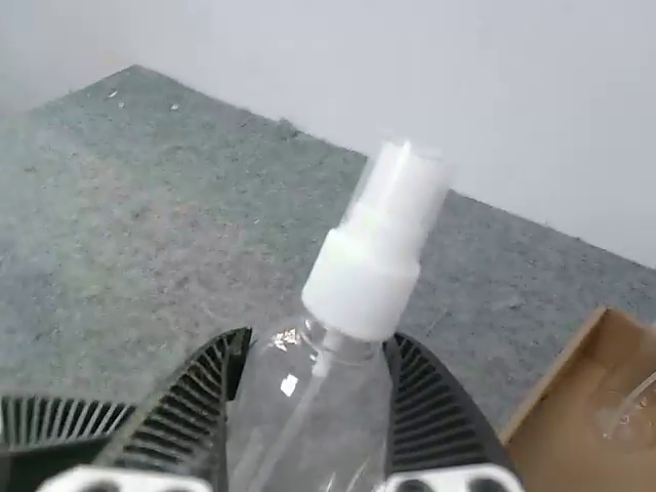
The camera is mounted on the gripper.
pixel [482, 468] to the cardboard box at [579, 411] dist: 37.7 cm.
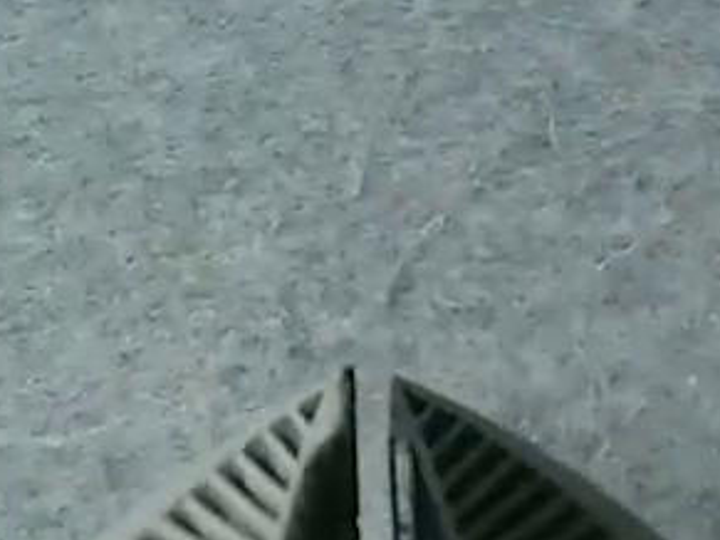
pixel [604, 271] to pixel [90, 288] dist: 16.3 cm.
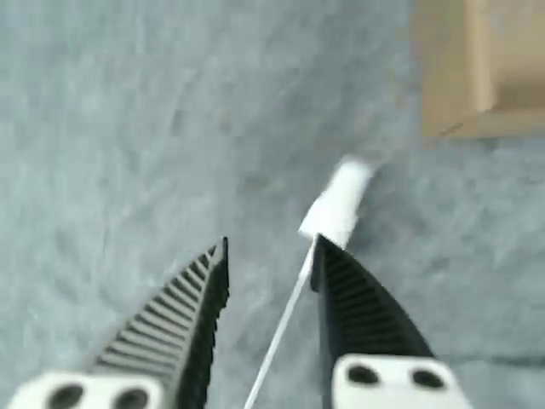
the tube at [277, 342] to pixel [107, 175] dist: 12.9 cm.
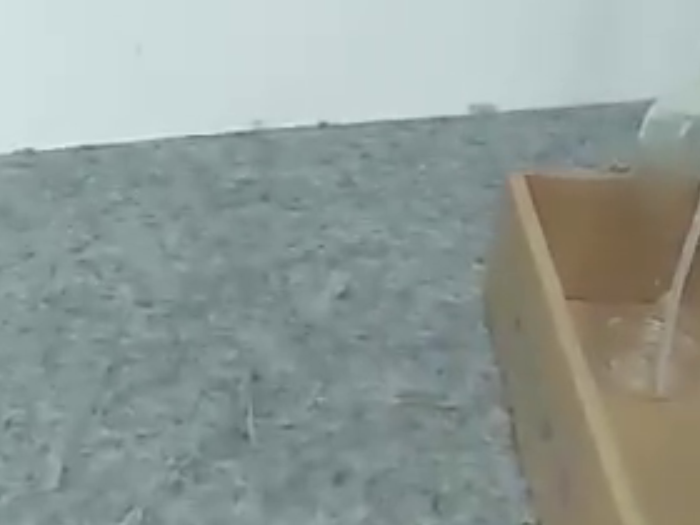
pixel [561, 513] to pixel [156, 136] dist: 30.1 cm.
